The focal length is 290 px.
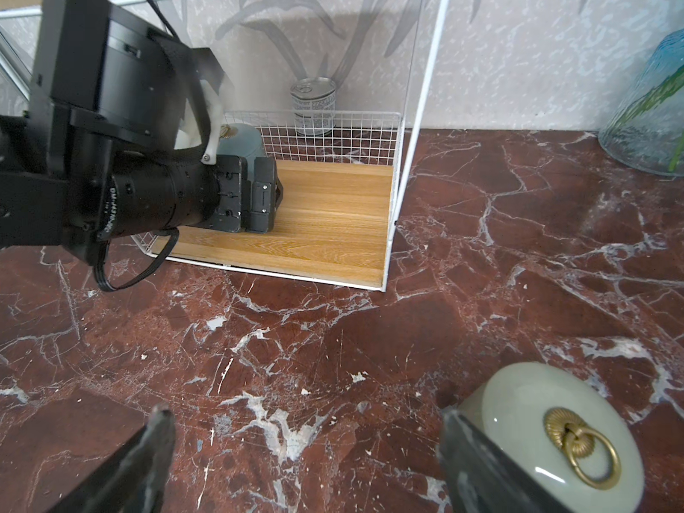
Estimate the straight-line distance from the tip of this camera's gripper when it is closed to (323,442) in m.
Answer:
0.169

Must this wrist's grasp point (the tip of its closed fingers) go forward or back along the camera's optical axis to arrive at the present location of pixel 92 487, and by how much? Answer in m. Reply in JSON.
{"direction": "back", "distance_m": 0.037}

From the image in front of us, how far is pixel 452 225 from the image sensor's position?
0.375 meters

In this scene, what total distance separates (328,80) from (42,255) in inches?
19.48

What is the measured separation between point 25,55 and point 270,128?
1.684 ft

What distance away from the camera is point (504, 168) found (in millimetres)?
436

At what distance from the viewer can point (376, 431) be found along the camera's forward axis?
24.2 centimetres

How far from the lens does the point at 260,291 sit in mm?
321

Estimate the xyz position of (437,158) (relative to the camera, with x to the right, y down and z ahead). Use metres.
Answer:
(0.138, -0.136, 0.453)

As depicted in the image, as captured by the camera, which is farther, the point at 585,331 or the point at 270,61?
the point at 270,61

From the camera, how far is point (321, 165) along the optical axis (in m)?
0.432

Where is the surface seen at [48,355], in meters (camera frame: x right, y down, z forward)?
(-0.318, 0.100, 0.273)

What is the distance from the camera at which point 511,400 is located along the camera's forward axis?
18.1cm

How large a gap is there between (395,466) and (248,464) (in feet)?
0.383

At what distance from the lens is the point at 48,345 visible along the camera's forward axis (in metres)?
0.279

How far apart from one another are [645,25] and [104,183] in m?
0.631

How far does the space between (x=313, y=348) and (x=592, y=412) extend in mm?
197

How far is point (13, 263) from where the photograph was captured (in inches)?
13.56

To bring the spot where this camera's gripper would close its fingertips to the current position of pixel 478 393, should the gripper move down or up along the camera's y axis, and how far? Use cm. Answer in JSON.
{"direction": "down", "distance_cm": 3.4}

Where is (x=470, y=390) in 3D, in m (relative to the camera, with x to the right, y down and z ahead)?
(0.108, 0.108, 0.264)

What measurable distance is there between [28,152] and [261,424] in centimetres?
24.1

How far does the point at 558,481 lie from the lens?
0.157 metres

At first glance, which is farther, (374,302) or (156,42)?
(374,302)

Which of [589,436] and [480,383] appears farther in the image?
[480,383]

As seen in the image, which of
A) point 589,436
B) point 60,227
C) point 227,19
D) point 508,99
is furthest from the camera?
point 508,99

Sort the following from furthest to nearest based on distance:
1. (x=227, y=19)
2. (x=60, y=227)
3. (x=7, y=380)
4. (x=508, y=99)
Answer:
(x=508, y=99)
(x=227, y=19)
(x=7, y=380)
(x=60, y=227)

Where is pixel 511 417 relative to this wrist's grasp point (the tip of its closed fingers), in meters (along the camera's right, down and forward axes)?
(0.106, 0.033, 0.081)
